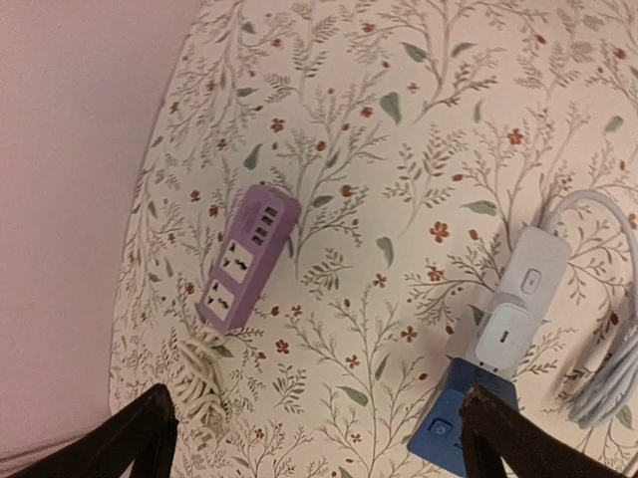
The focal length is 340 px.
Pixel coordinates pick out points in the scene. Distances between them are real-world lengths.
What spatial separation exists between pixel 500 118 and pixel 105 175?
49.4 cm

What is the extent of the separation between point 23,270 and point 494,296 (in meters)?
0.56

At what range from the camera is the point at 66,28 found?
28.6 centimetres

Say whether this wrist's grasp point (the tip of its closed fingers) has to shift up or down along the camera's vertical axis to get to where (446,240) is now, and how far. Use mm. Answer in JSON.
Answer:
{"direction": "up", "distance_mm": 48}

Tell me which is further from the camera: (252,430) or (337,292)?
(252,430)

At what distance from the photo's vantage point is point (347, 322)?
1.022 feet

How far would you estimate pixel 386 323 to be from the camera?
0.29m

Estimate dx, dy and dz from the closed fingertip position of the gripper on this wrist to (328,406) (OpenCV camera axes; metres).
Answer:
(0.012, 0.125, 0.227)

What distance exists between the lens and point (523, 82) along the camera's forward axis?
235 mm

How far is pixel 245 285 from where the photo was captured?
12.98 inches

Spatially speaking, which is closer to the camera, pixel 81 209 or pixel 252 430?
pixel 252 430

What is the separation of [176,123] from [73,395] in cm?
52.0

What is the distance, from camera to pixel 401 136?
0.947 ft

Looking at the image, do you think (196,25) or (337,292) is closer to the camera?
(337,292)

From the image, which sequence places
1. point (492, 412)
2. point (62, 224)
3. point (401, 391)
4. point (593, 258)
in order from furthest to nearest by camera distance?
point (62, 224) > point (401, 391) > point (593, 258) > point (492, 412)

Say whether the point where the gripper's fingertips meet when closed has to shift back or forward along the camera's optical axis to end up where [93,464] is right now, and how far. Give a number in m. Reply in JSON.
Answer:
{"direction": "back", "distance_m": 0.043}

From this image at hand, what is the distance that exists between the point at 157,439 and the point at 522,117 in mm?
314

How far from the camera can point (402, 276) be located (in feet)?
0.94

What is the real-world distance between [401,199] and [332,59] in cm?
16.5

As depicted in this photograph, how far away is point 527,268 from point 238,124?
330 mm

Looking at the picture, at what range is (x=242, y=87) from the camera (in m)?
0.38

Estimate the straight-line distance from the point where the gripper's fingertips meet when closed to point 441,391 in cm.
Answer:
13.5

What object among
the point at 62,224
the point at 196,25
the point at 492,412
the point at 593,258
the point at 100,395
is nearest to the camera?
the point at 492,412

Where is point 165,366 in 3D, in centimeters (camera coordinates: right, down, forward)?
(-22.1, 19.4, 44.0)

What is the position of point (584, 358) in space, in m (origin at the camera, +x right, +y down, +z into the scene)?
(0.223, 0.104, 0.209)

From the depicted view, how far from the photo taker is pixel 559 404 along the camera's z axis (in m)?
0.22

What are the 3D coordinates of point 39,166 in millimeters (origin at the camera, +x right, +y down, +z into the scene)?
(-358, -88, 333)
